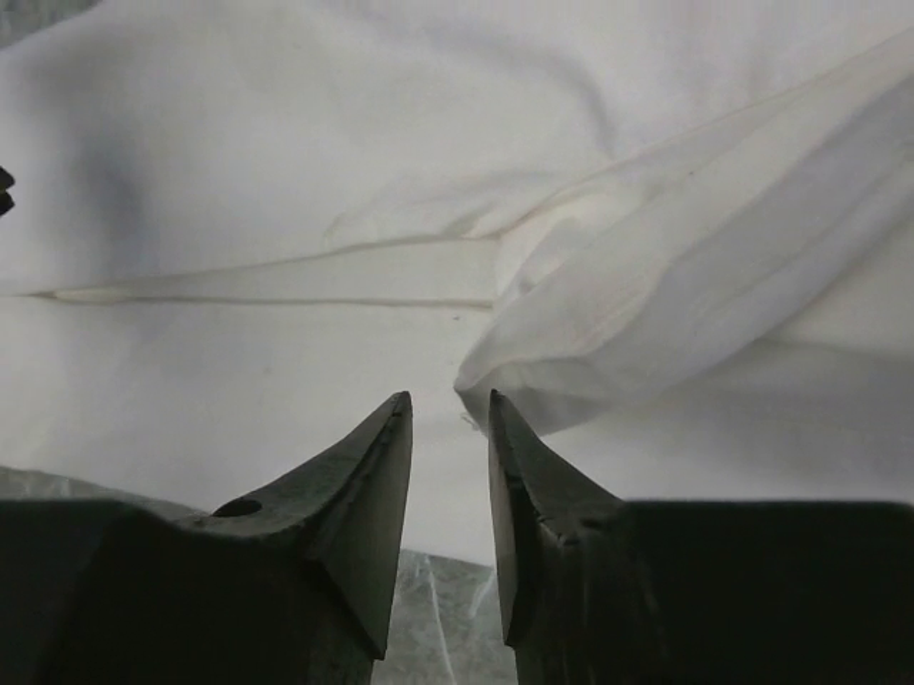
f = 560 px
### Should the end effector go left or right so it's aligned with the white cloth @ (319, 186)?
left

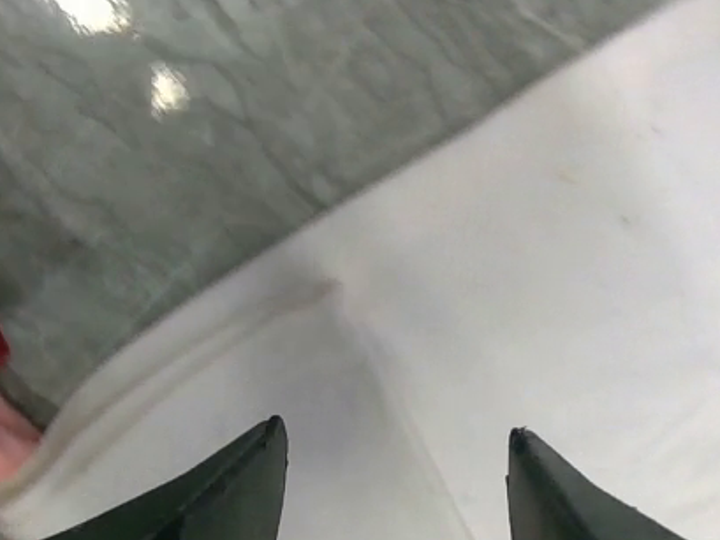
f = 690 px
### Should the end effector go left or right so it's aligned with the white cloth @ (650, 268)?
right

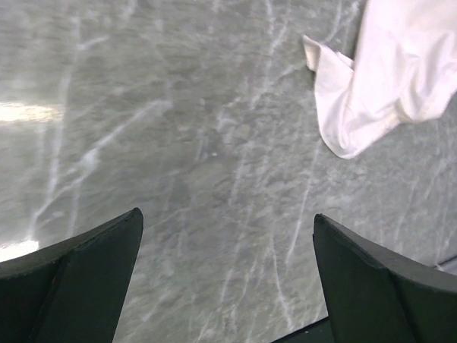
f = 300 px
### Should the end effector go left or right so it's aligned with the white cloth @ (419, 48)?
right

